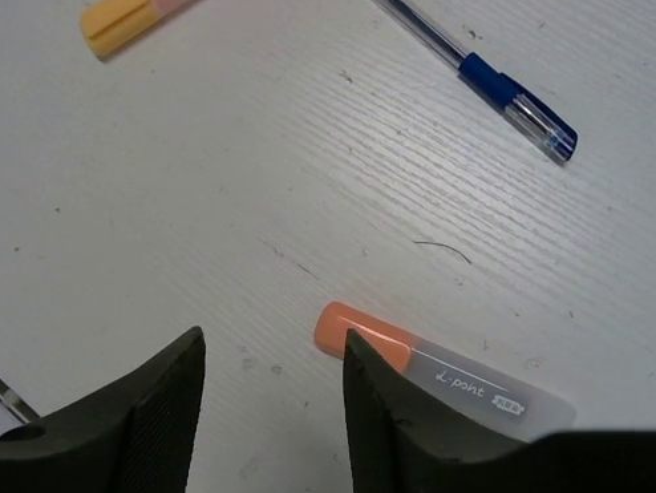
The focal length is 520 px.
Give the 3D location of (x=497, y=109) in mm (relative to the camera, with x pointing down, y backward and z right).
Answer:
(-63, -251, 78)

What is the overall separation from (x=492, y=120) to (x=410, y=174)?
0.04 m

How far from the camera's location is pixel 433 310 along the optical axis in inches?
9.68

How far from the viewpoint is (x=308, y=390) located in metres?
0.25

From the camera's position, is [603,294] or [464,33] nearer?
[603,294]

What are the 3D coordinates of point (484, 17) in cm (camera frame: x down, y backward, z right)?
(-10.8, -25.7, 7.3)

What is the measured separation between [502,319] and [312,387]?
3.73 inches

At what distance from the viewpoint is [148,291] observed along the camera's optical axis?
27.4 centimetres

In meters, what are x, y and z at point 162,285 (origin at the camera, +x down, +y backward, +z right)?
(0.021, -0.273, -0.089)

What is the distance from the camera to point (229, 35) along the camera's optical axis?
0.923 feet

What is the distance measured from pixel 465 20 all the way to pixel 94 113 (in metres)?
0.20

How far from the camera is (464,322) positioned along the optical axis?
243mm

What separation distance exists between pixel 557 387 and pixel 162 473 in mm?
192

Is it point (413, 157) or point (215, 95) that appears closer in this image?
point (413, 157)

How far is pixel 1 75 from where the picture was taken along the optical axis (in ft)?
1.01

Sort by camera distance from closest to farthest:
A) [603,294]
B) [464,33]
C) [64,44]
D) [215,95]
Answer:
[603,294]
[464,33]
[215,95]
[64,44]

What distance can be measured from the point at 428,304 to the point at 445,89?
0.338ft

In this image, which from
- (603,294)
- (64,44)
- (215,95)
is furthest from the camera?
(64,44)

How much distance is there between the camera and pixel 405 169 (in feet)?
0.84

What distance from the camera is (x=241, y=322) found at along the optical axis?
10.33 inches

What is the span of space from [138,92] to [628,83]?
0.24 m

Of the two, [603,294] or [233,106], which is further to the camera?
[233,106]

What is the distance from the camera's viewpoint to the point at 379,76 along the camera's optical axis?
0.26 metres
